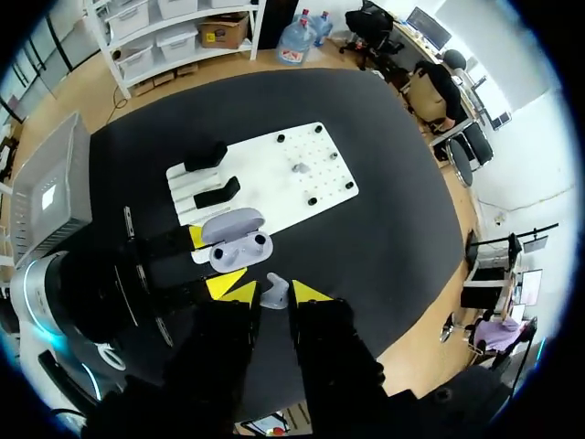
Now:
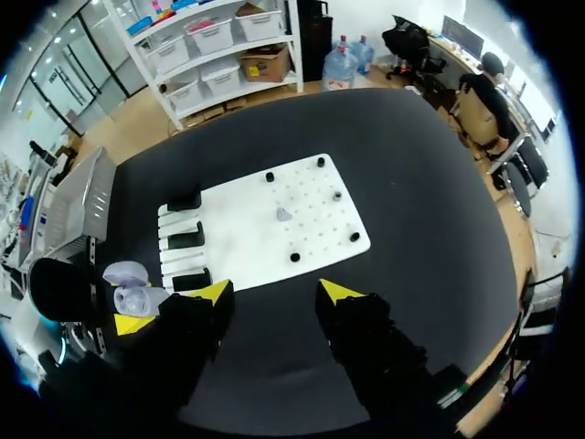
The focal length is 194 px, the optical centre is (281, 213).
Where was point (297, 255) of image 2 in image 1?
[315, 199]
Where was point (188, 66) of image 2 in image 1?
[146, 31]
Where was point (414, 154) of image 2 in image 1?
[381, 127]
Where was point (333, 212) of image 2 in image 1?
[331, 167]
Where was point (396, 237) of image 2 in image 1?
[374, 187]
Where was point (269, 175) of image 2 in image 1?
[280, 136]
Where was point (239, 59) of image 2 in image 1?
[198, 25]
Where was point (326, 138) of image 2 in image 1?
[315, 110]
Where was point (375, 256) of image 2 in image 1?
[362, 199]
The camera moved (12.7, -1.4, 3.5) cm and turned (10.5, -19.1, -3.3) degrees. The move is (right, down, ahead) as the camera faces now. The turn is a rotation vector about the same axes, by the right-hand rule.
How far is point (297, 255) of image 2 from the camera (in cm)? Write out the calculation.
In image 1: (315, 199)
Lens distortion: small
Corrected for the turn = (315, 199) rotated by (-10.5, 19.1, 3.3) degrees = (389, 240)
Parallax in x = 389 - 297 = 92 px
Pixels from centre = 389 - 281 = 108 px
Depth = (focal length * move right - pixels from centre * move ahead) / parallax = (194 * 12.7 - 108 * 3.5) / 92 = (2463.8 - 378) / 92 = 2085.8 / 92 = 22.7 cm
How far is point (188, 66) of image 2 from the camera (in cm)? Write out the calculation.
In image 1: (146, 31)
Lens distortion: too large to triangulate
Depth ~ 95.1 cm
